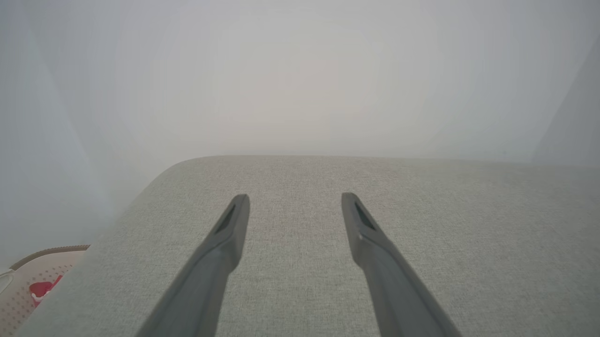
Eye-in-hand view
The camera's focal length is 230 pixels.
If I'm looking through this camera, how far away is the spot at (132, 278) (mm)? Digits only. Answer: 239
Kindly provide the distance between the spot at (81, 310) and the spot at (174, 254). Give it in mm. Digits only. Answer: 93
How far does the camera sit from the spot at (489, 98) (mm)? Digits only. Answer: 594
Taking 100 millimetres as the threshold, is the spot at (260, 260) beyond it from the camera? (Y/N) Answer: Y
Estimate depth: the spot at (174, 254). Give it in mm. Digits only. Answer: 264
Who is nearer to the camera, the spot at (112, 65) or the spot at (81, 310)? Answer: spot at (81, 310)
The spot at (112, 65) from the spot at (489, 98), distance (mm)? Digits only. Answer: 954
